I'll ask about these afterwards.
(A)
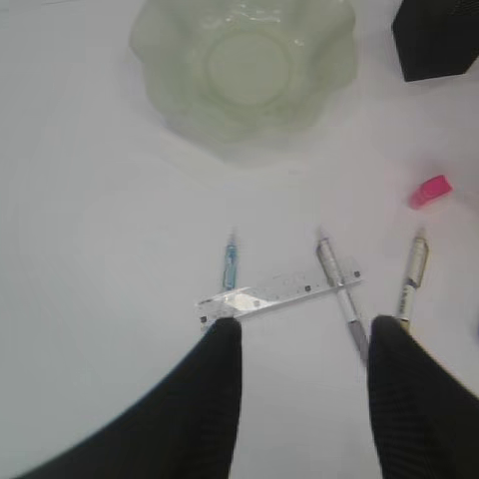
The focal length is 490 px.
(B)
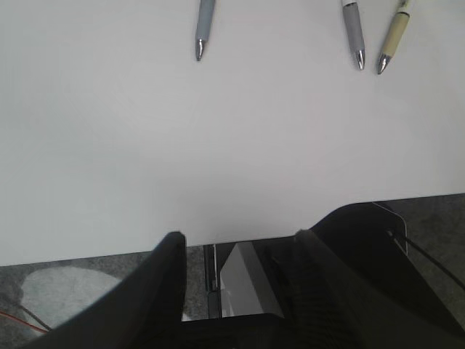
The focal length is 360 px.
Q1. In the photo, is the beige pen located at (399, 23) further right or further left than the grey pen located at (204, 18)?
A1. Right

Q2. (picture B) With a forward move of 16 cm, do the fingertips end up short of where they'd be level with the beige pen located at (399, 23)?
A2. Yes

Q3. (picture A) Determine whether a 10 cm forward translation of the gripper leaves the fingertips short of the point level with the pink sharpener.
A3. Yes

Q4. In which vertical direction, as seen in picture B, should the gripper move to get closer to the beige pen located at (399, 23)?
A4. Up

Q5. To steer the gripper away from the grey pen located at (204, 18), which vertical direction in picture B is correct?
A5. Down

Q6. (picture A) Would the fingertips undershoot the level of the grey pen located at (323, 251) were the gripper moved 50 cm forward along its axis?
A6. No

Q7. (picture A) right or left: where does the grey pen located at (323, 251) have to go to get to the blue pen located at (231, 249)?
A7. Left

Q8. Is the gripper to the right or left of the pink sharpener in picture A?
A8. Left

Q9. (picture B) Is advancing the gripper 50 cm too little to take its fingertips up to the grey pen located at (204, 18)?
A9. No

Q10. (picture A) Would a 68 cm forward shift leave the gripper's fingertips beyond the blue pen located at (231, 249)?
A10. Yes

